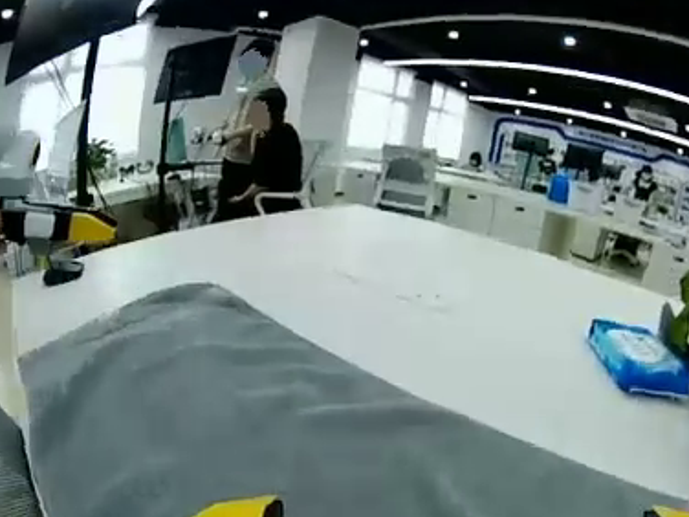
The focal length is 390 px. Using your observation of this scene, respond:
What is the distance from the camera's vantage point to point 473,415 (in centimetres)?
32.9

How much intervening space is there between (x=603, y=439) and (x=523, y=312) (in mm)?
315

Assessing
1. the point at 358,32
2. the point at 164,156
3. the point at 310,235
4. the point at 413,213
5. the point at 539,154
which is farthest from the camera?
the point at 539,154

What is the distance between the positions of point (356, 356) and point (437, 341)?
11.4 centimetres

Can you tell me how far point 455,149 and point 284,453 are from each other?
6.237 meters

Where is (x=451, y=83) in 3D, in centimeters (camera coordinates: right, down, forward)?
(154.7, -293.5, 574.6)

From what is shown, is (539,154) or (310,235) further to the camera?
(539,154)

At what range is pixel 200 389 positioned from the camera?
1.158 feet

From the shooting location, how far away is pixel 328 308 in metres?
0.552

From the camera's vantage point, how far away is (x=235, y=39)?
5.720ft

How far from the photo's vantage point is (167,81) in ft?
5.961

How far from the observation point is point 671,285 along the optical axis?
74.86 inches

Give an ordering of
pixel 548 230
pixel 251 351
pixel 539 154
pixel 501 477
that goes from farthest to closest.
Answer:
pixel 539 154 → pixel 548 230 → pixel 251 351 → pixel 501 477

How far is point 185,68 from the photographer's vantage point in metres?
1.794

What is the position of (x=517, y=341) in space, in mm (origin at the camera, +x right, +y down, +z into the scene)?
(233, 112, 476)

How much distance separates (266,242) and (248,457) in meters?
0.645

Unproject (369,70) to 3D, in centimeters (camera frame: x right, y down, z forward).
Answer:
(18.6, -273.0, 516.6)

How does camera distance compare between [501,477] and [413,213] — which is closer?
[501,477]

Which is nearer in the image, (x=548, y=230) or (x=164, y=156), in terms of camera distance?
(x=164, y=156)

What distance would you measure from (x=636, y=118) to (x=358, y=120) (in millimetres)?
4288

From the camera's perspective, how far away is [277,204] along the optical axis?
2.331m

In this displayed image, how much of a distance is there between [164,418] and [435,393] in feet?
0.884

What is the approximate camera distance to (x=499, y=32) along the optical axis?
3.889m
